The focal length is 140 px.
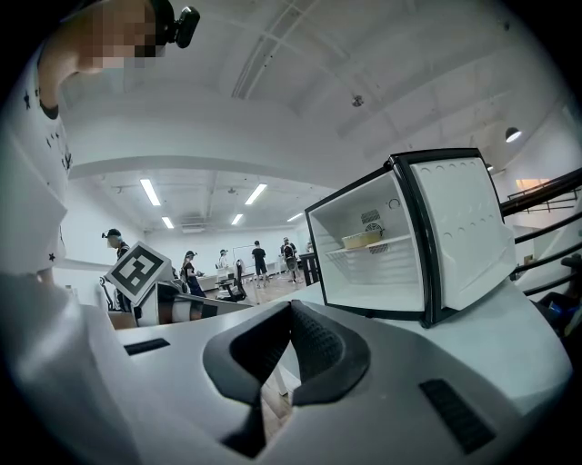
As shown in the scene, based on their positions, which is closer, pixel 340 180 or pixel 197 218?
pixel 340 180

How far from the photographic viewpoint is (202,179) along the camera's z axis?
2.86 metres

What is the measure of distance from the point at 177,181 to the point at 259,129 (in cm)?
251.3

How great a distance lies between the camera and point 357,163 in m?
3.02

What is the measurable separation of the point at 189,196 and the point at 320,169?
11.783ft

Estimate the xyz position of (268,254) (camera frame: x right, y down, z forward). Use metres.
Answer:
(-0.878, 0.837, 5.086)

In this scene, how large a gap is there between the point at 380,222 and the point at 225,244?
5.40m

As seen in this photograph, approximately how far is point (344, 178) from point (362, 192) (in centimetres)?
247.6

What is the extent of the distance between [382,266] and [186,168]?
1873 millimetres

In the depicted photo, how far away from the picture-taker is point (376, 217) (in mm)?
544

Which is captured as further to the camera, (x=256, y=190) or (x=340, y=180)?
(x=256, y=190)

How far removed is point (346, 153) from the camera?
2816 mm

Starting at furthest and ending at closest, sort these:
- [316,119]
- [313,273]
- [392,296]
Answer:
[316,119], [313,273], [392,296]

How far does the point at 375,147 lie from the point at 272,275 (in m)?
5.13

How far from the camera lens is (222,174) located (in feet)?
9.37

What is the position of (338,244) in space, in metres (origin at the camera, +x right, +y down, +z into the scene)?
(0.230, 0.060, 0.655)

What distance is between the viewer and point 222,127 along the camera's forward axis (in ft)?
4.32

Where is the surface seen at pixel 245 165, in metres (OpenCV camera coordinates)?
(-0.538, -0.783, 1.470)

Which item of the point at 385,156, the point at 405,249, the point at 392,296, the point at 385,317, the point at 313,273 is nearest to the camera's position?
the point at 385,317

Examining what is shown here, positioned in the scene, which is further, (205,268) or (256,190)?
(205,268)

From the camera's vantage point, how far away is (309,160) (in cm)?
206.4

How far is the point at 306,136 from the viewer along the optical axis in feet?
7.09

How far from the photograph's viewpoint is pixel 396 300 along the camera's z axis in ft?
1.18
